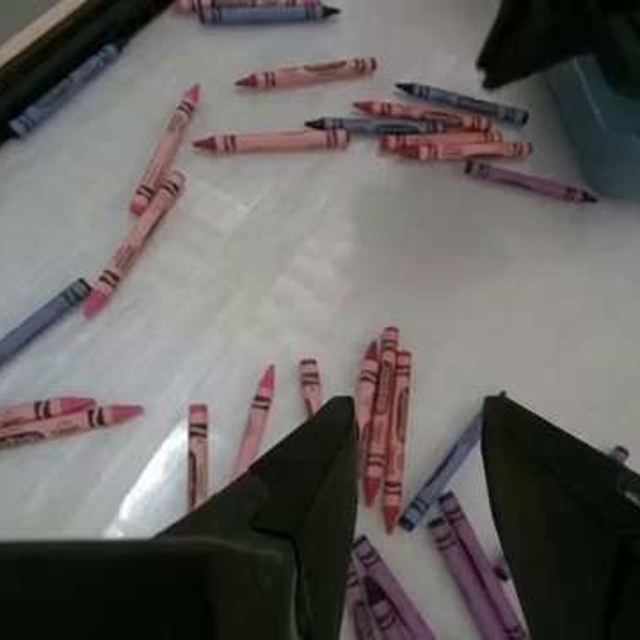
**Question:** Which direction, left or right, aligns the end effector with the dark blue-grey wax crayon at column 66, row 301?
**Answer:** left

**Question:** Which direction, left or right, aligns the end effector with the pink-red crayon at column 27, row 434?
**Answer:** left

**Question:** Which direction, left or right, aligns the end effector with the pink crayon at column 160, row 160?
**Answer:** left

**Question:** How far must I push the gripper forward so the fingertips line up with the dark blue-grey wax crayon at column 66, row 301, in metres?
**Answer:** approx. 0.167 metres

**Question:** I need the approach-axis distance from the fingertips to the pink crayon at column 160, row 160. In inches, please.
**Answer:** approx. 9.0 inches

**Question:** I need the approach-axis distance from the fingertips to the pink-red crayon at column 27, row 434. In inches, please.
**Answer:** approx. 4.8 inches

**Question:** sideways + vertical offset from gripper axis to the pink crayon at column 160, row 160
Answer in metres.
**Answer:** 0.123 metres left; 0.033 metres up

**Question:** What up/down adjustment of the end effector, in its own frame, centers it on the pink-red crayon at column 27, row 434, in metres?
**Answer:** 0.076 metres down

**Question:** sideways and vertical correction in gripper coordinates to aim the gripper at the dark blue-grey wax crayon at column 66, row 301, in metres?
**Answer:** 0.155 metres left; 0.028 metres down

